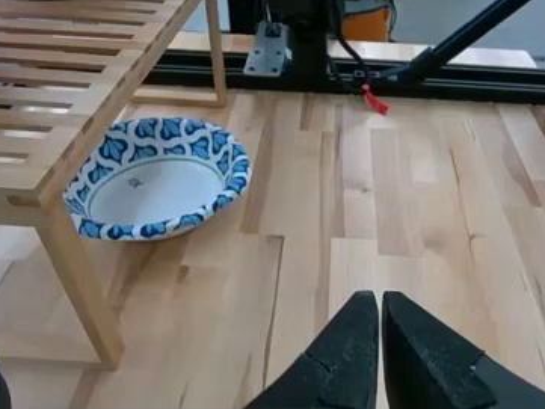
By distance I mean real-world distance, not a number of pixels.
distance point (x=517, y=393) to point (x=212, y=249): 40 centimeters
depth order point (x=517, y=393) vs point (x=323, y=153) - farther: point (x=323, y=153)
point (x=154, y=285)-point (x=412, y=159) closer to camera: point (x=154, y=285)
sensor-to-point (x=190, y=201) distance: 50 centimeters
